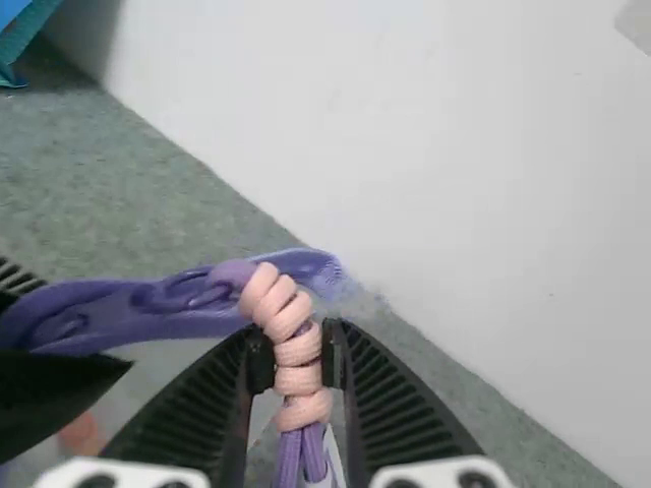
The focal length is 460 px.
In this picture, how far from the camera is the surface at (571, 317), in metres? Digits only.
0.450
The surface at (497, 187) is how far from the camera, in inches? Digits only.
17.0
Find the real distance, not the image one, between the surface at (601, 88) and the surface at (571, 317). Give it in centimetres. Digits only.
21.3
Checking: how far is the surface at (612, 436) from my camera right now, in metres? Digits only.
0.479
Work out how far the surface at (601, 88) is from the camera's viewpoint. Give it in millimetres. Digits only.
370
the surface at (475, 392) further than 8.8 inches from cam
yep
